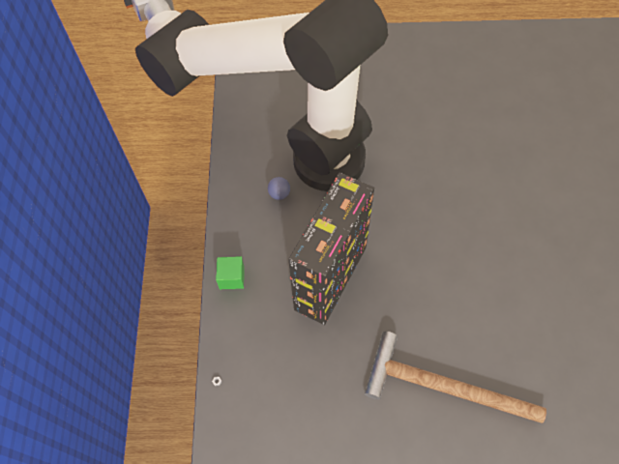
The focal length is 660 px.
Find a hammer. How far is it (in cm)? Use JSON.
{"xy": [441, 384], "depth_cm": 107.2}
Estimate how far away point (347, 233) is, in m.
0.980
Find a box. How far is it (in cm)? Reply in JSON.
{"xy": [331, 247], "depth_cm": 97.0}
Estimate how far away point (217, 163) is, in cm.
130.0
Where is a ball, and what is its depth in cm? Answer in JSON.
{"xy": [279, 188], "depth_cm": 122.6}
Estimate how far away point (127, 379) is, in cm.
189.8
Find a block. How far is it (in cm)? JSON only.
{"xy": [230, 273], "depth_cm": 114.7}
